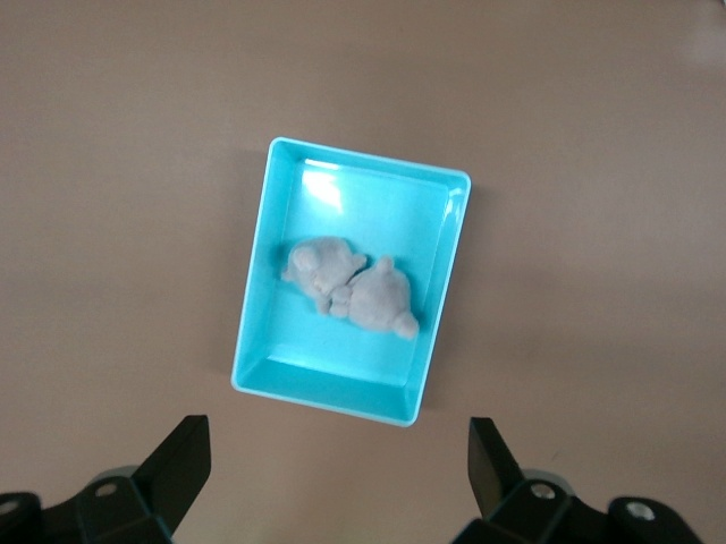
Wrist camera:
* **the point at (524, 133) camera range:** 60cm
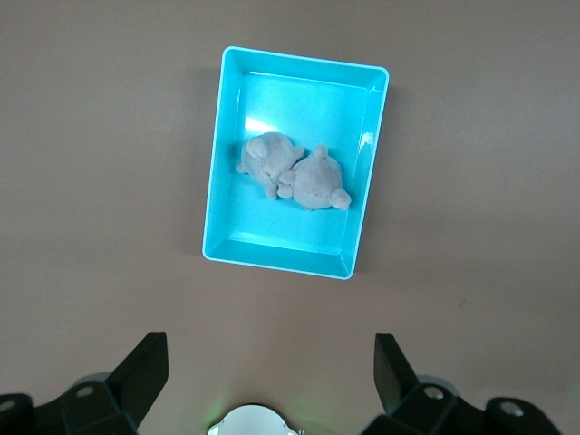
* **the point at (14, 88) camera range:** 61cm
